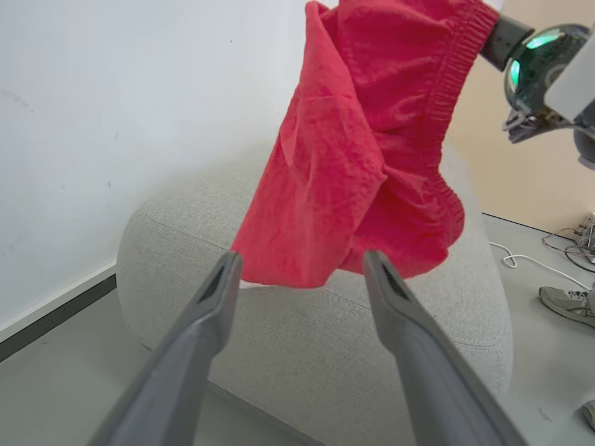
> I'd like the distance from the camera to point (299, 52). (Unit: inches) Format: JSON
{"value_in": 46.6}
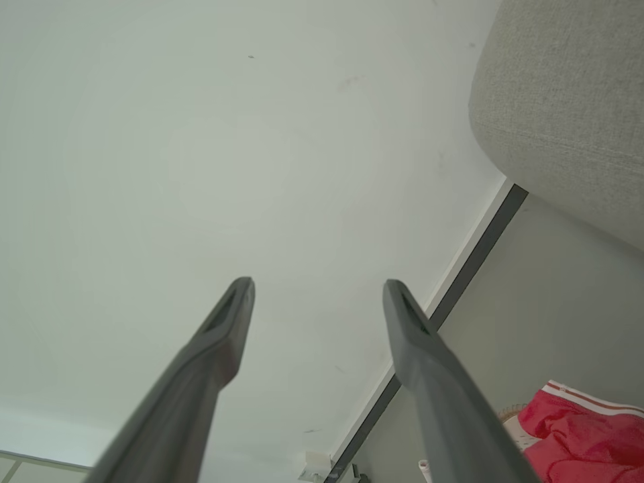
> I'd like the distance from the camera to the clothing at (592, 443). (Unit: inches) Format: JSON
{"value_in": 10.8}
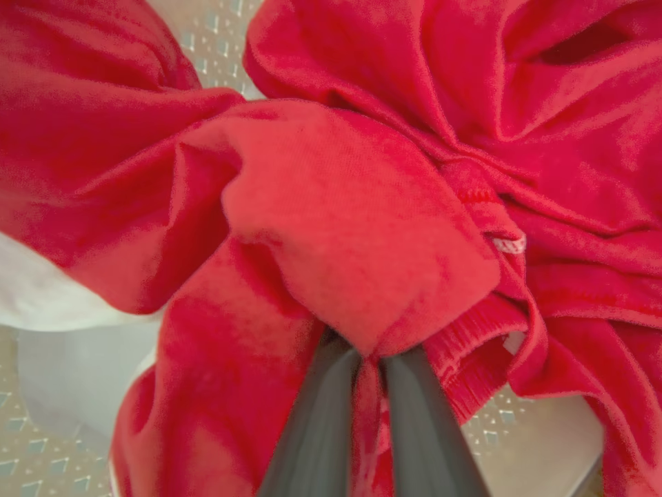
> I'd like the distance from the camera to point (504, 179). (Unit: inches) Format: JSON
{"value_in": 4.6}
